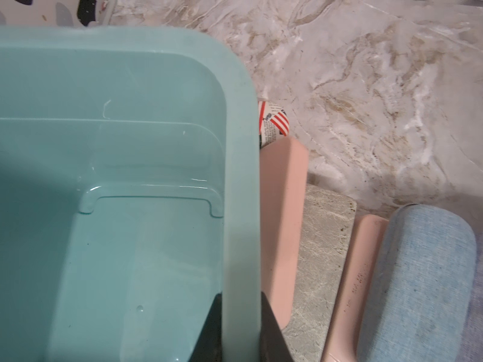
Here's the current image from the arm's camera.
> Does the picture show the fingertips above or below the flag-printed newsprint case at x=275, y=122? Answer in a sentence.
In the picture, the fingertips are below the flag-printed newsprint case at x=275, y=122.
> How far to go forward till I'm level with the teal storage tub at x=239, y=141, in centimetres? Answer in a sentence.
Measured along the approach axis, the fingertips are short of the teal storage tub at x=239, y=141 by 1.5 centimetres.
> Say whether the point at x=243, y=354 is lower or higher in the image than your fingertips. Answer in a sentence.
In the image, the point at x=243, y=354 appears lower than the fingertips.
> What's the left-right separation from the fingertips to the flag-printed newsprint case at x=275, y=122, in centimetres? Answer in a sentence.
Lining my fingers up with the flag-printed newsprint case at x=275, y=122 takes a sideways move of 4.2 centimetres to the right.
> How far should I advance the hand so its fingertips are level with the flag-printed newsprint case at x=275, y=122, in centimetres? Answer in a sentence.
The flag-printed newsprint case at x=275, y=122 lies ahead of the gripper tips, along the gripper axis, by 17.4 centimetres.
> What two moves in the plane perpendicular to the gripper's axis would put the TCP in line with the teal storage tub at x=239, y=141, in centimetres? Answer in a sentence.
You point straight at the teal storage tub at x=239, y=141 after moving 0.1 centimetres to the right and 6.8 centimetres up.
